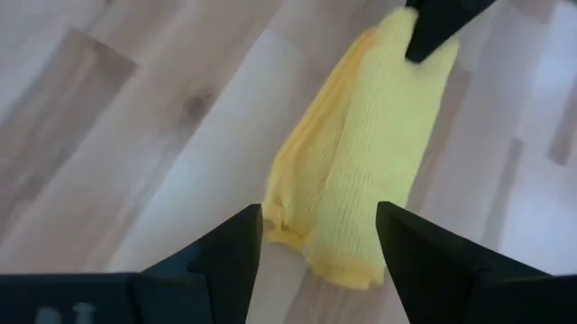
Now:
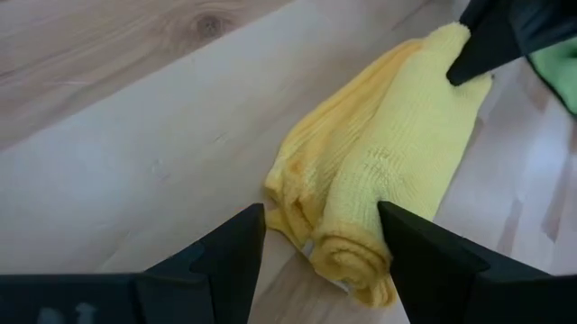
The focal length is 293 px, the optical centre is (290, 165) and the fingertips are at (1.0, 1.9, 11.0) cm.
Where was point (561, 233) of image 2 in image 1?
[572, 154]
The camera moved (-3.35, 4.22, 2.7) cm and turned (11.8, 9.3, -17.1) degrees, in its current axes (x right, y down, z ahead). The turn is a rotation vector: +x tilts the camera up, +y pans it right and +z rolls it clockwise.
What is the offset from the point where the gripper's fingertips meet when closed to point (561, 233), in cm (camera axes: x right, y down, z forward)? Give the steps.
Same point in image 1: (572, 154)
Lens distortion: small
With the camera's turn undone = (572, 154) rotated by (-11.8, -9.3, 17.1) degrees = (485, 282)
Disparity in x = 485 - 561 = -76 px
Pixels from centre = 485 - 290 = 195 px
Depth = (focal length · move right - pixels from centre · move ahead) / disparity = (293 · (-3.35) - 195 · 2.7) / (-76) = (-981.55 - 526.5) / (-76) = -1508.05 / (-76) = 19.8 cm
Right of the camera ≈ 18.5 cm
Down from the camera ≈ 4.7 cm
Offset = (right, down, depth) - fingertips = (18.5, 4.7, 19.8) - (1.0, 1.9, 11.0) = (17.5, 2.8, 8.8) cm
Between the fingers? no
